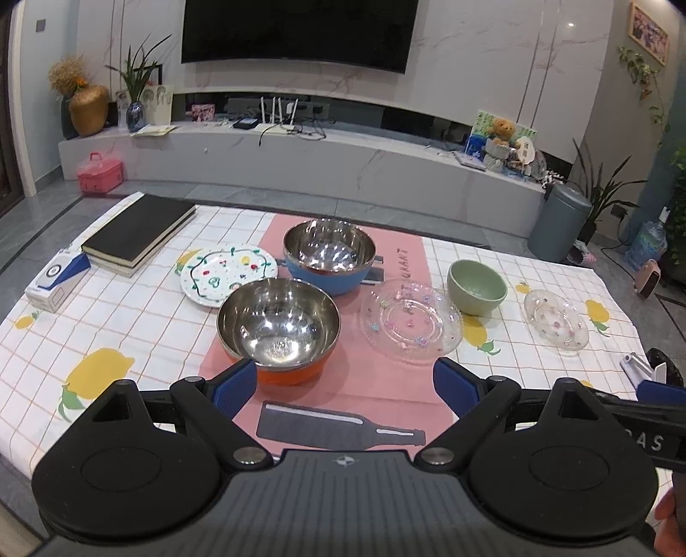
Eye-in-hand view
<question>How much is the distance from the spot at pixel (238, 130) to the spot at pixel (536, 58)?
[A] 1.06 m
[B] 4.61 m
[C] 2.83 m
[D] 1.73 m</question>
<answer>D</answer>
<question>Distance of the spot at pixel (223, 220) from the lens?
[A] 0.60 m
[B] 1.02 m
[C] 1.76 m</question>
<answer>A</answer>
<question>Which object has the greater depth, the spot at pixel (409, 324) or the spot at pixel (238, 130)?
[A] the spot at pixel (238, 130)
[B] the spot at pixel (409, 324)</question>
<answer>A</answer>
